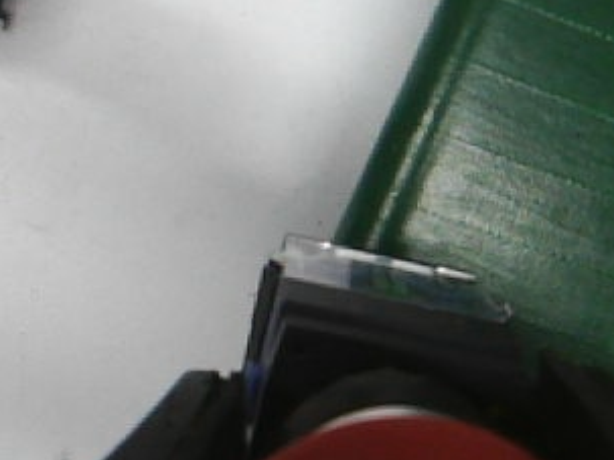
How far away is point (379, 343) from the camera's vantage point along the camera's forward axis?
0.412 feet

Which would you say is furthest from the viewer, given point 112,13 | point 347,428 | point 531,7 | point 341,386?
point 112,13

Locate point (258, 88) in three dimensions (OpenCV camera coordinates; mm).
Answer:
(-13, -37, 261)

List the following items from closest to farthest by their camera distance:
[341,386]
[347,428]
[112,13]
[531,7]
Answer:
1. [347,428]
2. [341,386]
3. [531,7]
4. [112,13]

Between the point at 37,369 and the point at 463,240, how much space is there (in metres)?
0.126

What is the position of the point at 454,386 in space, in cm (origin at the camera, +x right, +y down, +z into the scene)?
(1.9, 2.0, 12.7)

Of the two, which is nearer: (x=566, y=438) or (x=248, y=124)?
(x=566, y=438)

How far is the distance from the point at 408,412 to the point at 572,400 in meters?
0.027

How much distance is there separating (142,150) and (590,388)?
0.553 ft

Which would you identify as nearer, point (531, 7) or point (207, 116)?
point (531, 7)

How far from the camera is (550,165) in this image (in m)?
0.197

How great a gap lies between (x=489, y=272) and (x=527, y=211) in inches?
0.57

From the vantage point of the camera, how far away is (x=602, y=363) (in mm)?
202

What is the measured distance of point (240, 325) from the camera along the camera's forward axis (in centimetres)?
26.7

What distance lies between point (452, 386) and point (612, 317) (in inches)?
3.41

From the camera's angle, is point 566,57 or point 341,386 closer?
point 341,386

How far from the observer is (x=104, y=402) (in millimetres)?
267

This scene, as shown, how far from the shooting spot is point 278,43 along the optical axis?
0.852 ft

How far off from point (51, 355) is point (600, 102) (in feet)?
0.506

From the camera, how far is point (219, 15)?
25.8 cm

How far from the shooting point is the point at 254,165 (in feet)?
0.861

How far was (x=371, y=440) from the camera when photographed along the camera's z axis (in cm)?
9.2

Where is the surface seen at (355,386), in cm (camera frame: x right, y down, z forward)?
(0.6, 1.8, 11.3)
